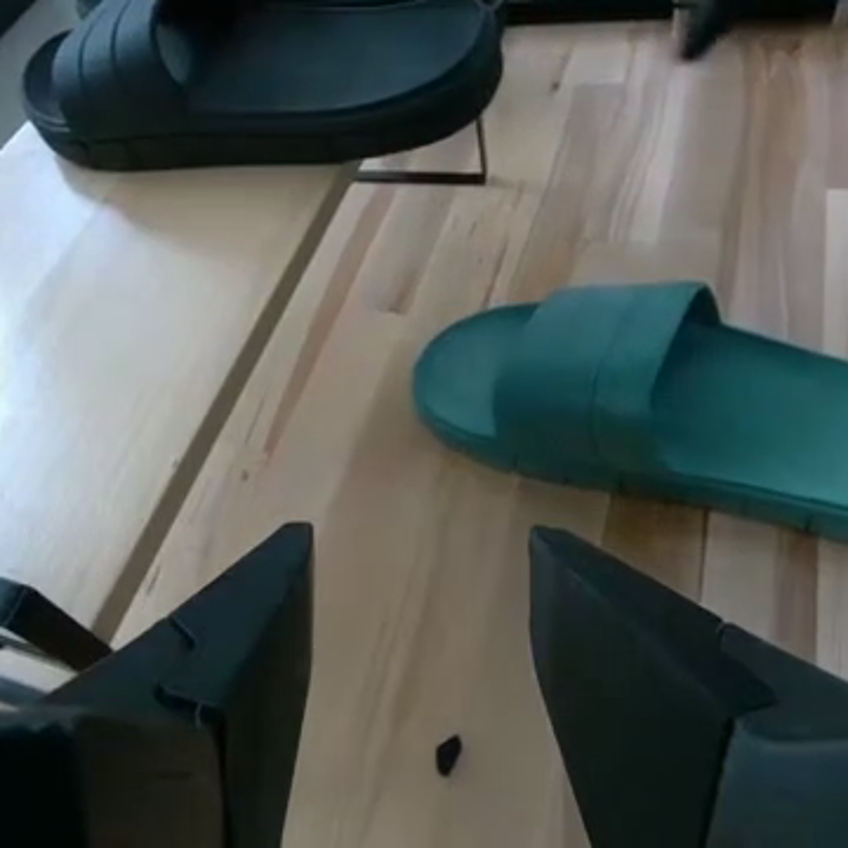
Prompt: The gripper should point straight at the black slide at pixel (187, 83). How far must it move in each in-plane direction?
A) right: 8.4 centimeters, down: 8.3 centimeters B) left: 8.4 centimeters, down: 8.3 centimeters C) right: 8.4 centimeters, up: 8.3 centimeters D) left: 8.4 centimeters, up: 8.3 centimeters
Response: D

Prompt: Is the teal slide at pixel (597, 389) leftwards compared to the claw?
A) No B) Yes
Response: A

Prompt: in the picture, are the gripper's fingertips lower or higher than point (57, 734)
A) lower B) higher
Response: B

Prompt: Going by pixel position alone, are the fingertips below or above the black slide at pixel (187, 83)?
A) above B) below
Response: B

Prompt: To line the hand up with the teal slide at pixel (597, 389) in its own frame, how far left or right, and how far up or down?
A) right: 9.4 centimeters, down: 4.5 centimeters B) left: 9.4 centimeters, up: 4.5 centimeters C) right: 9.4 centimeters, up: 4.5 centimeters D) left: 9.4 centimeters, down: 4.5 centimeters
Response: A

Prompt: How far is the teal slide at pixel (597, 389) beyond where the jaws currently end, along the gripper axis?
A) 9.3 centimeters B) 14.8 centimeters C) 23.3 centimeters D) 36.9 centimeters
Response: C

